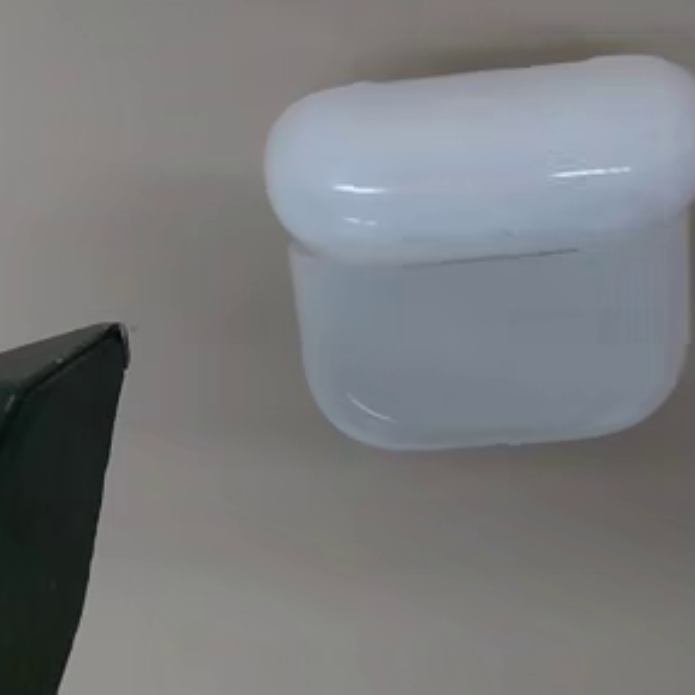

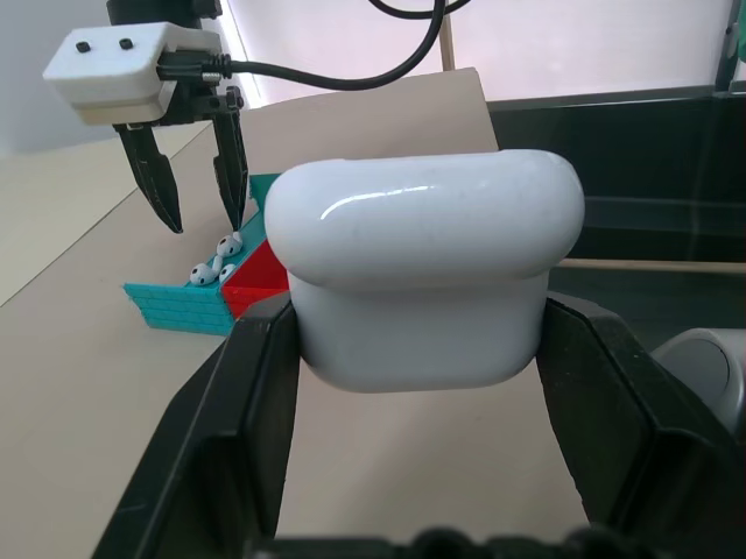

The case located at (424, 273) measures 5 centimeters across.
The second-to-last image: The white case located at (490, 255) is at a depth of 11 centimeters.
